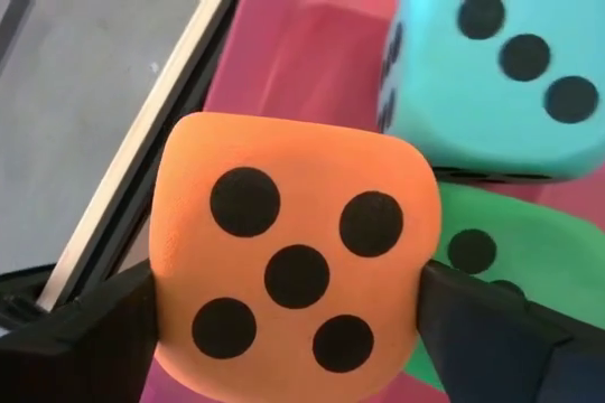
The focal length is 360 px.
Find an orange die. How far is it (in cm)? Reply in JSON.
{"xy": [286, 274], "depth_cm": 9.4}
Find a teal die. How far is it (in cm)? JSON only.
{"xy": [495, 83], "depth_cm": 13.1}
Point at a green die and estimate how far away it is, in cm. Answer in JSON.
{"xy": [501, 263], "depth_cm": 13.1}
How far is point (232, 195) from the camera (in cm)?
9.2
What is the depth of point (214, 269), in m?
0.093
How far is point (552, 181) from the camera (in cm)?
15.0
